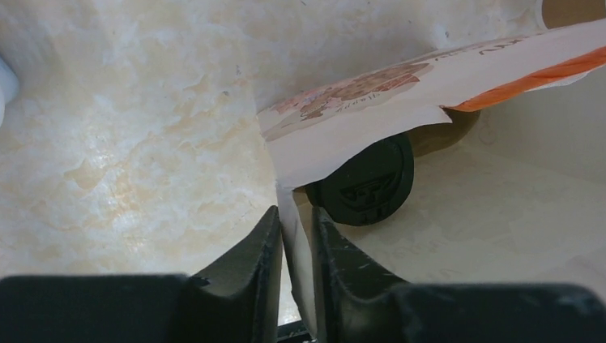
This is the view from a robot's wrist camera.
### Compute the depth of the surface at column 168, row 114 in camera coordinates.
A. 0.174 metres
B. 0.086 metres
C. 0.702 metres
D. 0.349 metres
D

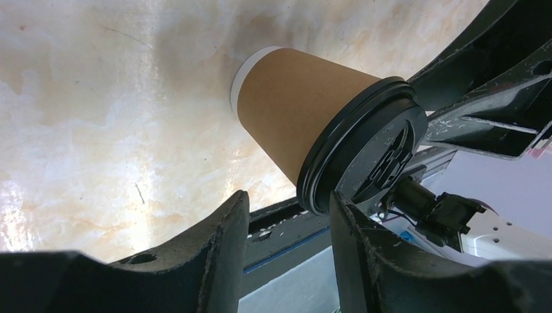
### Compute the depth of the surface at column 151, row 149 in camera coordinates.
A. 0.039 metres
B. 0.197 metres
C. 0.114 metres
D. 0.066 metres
B

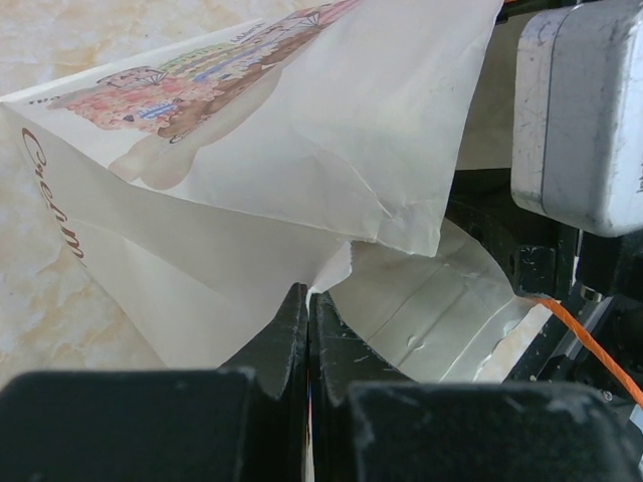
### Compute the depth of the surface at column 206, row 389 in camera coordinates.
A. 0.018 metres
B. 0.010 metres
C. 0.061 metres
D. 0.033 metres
D

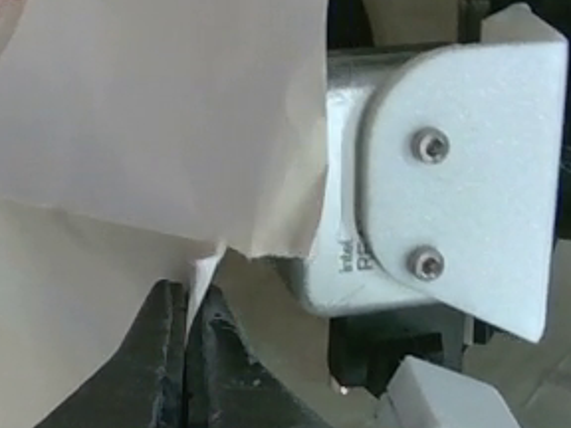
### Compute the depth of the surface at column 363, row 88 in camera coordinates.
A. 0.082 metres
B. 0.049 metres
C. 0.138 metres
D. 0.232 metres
C

